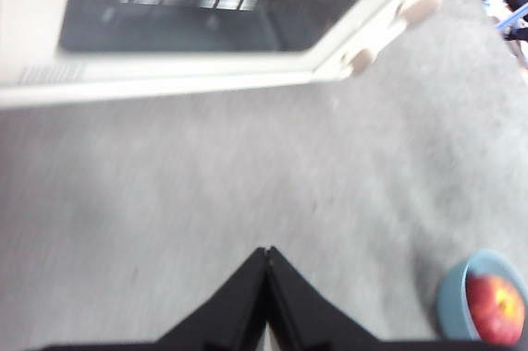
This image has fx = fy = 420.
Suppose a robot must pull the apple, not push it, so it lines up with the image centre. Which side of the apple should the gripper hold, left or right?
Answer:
left
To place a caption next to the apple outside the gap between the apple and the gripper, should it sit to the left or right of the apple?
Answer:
right
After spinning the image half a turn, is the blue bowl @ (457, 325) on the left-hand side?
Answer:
yes
